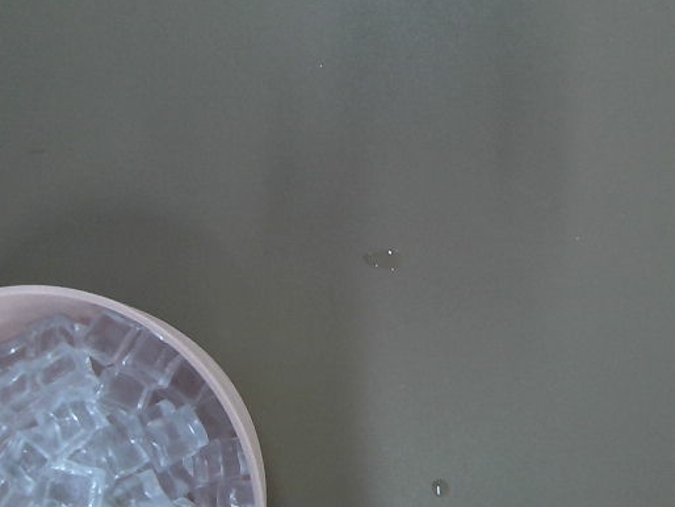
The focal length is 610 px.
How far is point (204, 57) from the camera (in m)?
0.354
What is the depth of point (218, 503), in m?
0.302
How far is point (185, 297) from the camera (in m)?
0.357
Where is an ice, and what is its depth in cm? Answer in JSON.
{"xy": [109, 334], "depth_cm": 29.8}
